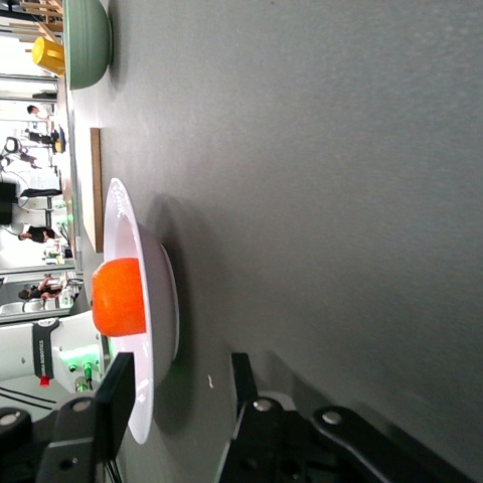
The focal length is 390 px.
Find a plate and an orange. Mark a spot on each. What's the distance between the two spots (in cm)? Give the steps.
Plate: at (160, 282), depth ≈ 27.1 cm
Orange: at (118, 297), depth ≈ 30.2 cm
Offset across the image ≈ 3.9 cm
Depth offset = 30.2 - 27.1 = 3.1 cm
Straight-line distance = √(offset across the image² + depth offset²) = √(3.9² + 3.1²) = 5.0 cm
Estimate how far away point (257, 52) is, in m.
0.17
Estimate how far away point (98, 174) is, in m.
0.73
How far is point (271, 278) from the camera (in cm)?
16.5
